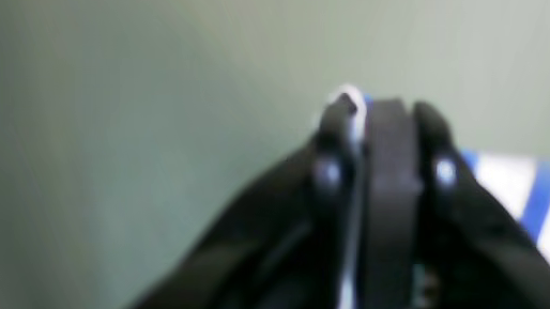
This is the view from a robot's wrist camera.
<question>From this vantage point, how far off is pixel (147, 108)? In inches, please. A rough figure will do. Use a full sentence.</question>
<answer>The estimated depth of pixel (147, 108) from the camera is 6 inches.</answer>
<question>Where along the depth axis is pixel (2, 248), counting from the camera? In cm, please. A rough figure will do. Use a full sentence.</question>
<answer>Looking through the camera, pixel (2, 248) is about 16 centimetres away.</answer>
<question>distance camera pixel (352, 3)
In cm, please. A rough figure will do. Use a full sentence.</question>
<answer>Pixel (352, 3) has a depth from the camera of 15 centimetres.</answer>
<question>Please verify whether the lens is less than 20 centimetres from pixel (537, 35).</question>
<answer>yes</answer>
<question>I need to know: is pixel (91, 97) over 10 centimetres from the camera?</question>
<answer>yes</answer>
